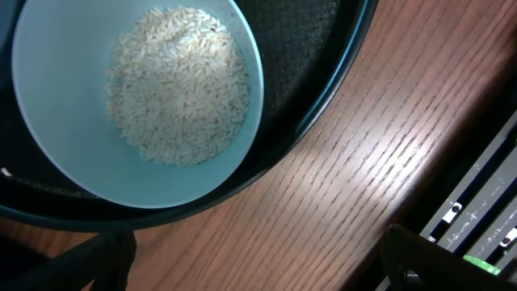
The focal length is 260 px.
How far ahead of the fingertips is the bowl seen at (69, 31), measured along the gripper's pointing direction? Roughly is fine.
Close to 3 inches.

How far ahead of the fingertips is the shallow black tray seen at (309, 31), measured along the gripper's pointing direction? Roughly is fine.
Close to 4 inches.

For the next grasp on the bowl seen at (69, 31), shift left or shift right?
Left, I think.

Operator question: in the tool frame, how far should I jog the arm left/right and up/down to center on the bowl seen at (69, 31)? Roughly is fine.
The gripper should go 4 inches to the left and 3 inches up.

